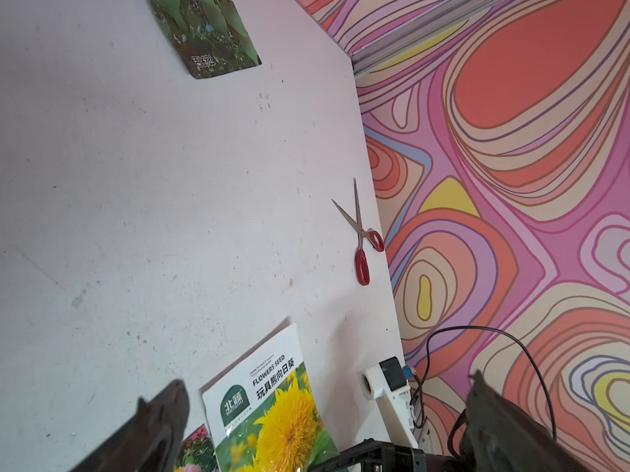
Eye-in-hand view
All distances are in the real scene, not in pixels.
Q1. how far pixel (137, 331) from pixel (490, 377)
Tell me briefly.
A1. Straight line: 63.1 cm.

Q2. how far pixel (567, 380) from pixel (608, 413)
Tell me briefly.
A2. Straight line: 6.8 cm.

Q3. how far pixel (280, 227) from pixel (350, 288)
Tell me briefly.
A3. Straight line: 16.6 cm.

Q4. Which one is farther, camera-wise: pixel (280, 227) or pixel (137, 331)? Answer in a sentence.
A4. Pixel (280, 227) lies farther out.

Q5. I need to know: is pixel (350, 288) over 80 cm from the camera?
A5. no

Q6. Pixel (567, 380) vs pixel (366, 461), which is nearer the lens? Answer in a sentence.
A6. It's pixel (366, 461).

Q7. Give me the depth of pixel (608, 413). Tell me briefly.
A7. Roughly 45.9 cm from the viewpoint.

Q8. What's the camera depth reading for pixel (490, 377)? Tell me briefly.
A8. Estimated at 55.3 cm.

